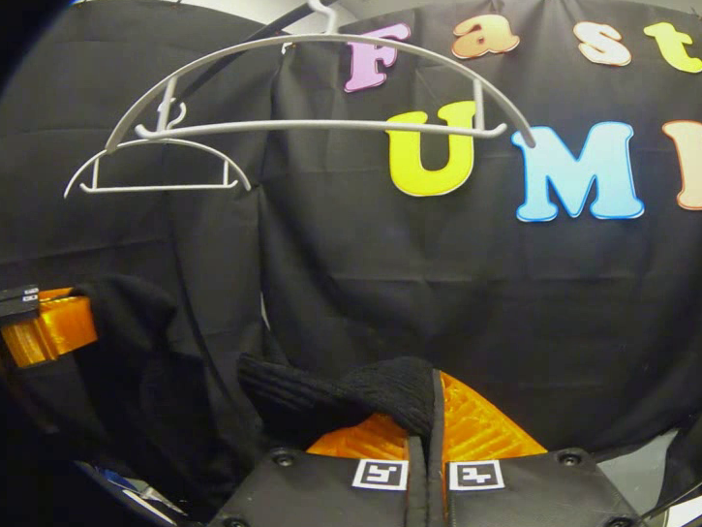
How far is it from the spot at pixel (x=542, y=86) over to the spot at pixel (x=392, y=317)? Measure in inches. Digits only.

35.1

Please estimate how far the spot at pixel (x=324, y=416) lies from the spot at pixel (x=660, y=283). Measure in inches. Digits only.

34.4

Give the range difference of the spot at pixel (x=542, y=86) relative to the spot at pixel (x=324, y=416). Measure in inches. Digits only.

20.2

In the actual world, the spot at pixel (x=493, y=327) is how far from the spot at pixel (x=635, y=156)? Measure in inches. Digits only.

26.2

Which one's nearer, the spot at pixel (x=493, y=327) or the spot at pixel (x=392, y=317)?

spot at pixel (x=493, y=327)

